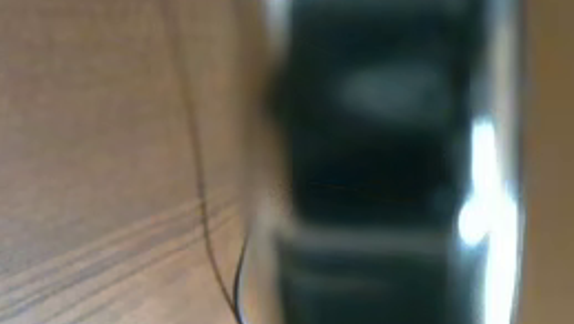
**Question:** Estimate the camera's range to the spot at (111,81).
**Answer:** around 41.9cm

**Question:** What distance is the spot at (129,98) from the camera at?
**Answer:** around 43.3cm

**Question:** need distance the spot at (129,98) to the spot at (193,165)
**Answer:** around 7.6cm

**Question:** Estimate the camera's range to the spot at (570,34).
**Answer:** around 85.0cm

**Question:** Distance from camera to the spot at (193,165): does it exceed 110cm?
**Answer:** no

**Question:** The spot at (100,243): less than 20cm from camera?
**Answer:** no

